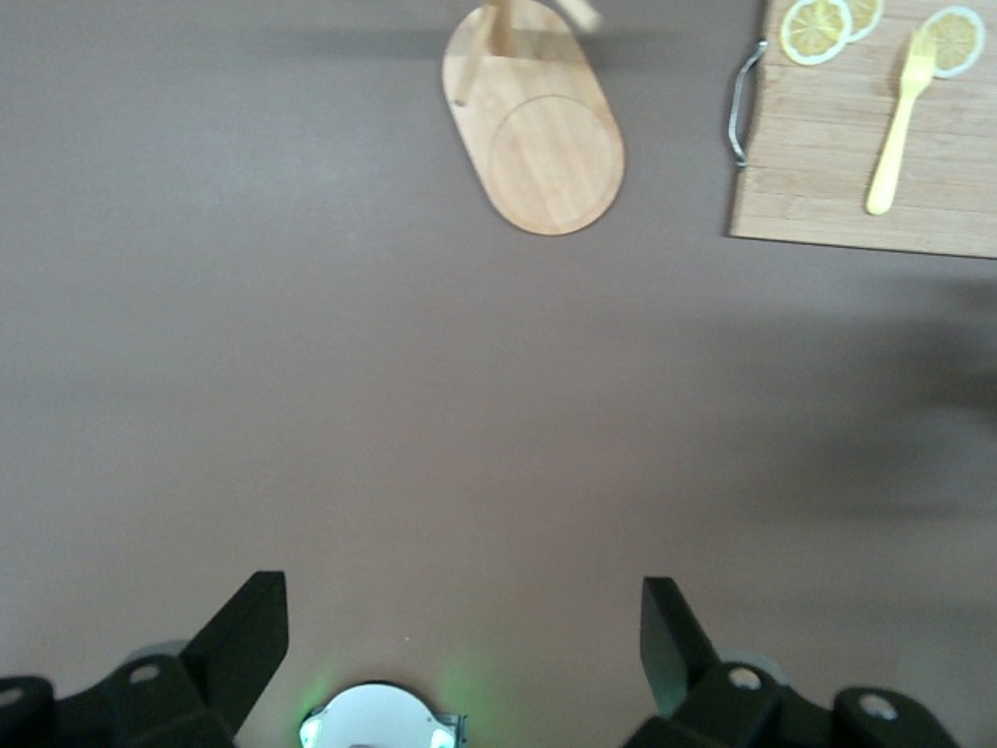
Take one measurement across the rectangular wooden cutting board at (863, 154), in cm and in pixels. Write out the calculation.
True span ~ 18.5 cm
Endpoints: (863, 39), (863, 246)
Apparent span = 246 - 39 = 207 px
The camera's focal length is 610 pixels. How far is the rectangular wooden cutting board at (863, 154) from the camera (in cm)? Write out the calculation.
Depth = focal length * true span / apparent span = 610 * 18.5 / 207 = 54.5 cm
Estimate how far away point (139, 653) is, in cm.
73.0
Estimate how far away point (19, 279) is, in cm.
62.1
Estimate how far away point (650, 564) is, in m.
0.690
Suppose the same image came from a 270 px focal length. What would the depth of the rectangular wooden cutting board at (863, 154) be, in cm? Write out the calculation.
Depth = focal length * true span / apparent span = 270 * 18.5 / 207 = 24.1 cm
